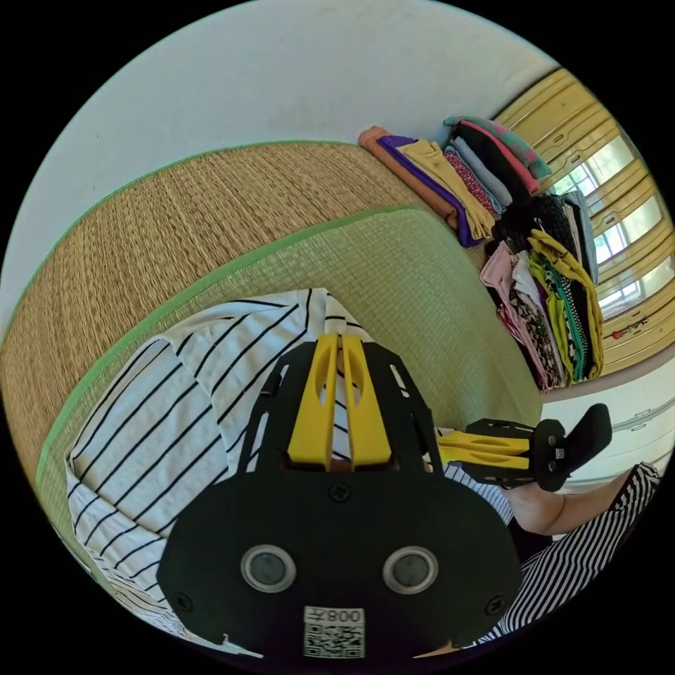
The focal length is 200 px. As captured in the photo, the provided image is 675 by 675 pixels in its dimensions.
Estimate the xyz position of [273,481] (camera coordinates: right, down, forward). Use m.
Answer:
(-0.020, 0.041, 0.049)

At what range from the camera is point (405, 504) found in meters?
0.044

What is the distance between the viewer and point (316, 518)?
4.1 cm

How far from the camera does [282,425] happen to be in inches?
2.82

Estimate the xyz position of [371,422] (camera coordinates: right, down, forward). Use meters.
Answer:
(0.013, 0.030, 0.073)

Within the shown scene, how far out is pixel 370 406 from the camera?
0.079m

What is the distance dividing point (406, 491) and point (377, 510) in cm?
1.0

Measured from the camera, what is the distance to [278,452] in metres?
0.062

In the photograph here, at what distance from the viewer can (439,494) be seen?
0.045 metres

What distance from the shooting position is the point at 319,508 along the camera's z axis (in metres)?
0.043

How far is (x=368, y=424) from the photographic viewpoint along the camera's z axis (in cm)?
7.2

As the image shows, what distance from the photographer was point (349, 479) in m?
0.050

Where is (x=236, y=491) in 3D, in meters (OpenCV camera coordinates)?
(-0.031, 0.045, 0.045)
